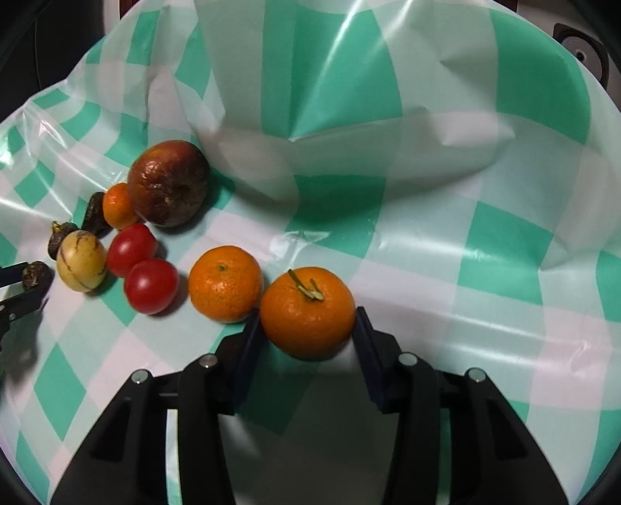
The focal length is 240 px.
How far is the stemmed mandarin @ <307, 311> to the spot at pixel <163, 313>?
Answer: 9.7 cm
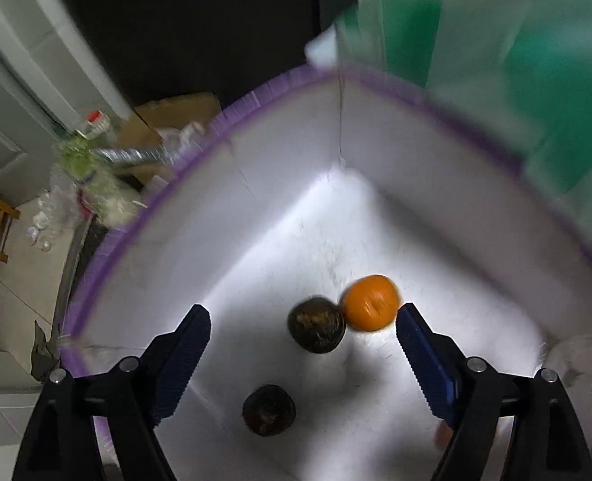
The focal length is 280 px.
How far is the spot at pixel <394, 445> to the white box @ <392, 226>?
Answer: 18.9 cm
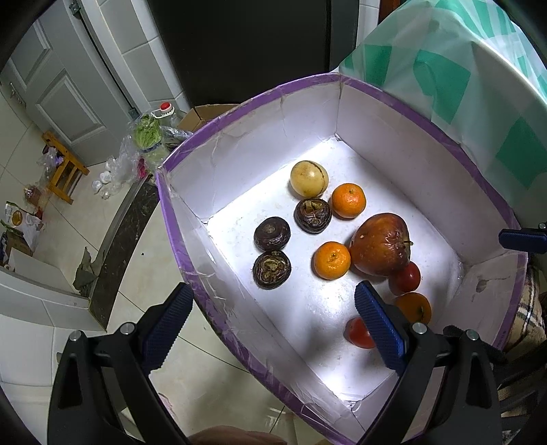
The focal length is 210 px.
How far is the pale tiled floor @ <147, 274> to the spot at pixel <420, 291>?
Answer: 85.2 cm
